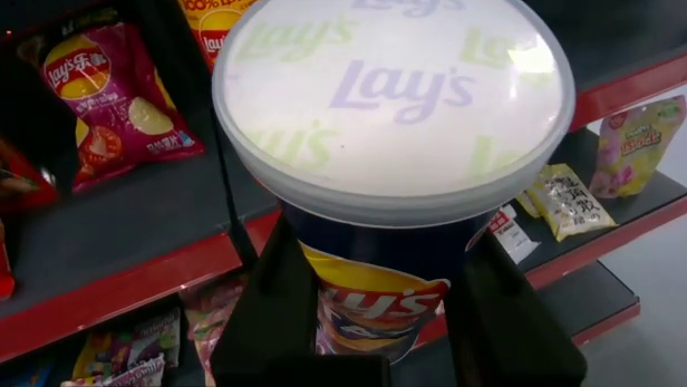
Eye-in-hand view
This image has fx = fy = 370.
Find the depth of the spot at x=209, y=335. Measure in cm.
around 69.0 centimetres

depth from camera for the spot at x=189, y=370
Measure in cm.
around 68.6 centimetres

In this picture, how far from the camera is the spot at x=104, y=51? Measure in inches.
around 17.2 inches

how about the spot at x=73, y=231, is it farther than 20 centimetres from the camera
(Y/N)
Y

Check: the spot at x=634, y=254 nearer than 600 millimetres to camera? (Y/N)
N

